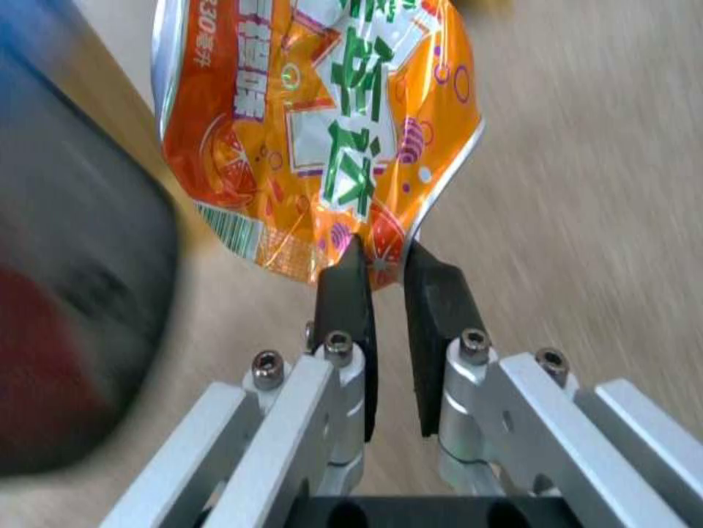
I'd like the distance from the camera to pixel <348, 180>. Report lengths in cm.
13.0 cm.
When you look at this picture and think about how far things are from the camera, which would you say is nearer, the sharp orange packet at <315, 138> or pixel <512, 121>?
The sharp orange packet at <315, 138> is in front.
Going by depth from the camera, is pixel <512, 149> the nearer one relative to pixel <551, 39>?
Yes.
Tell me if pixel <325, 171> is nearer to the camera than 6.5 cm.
No.
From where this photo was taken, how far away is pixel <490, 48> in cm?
Somewhere near 36.2 cm.
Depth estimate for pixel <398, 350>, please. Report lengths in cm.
Roughly 24.2 cm.
